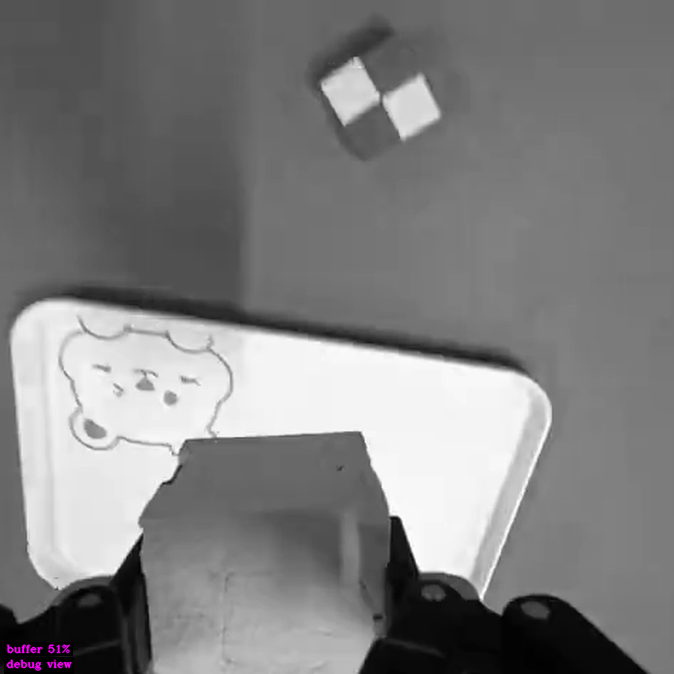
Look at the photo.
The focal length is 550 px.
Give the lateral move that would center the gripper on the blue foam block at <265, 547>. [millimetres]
left 1
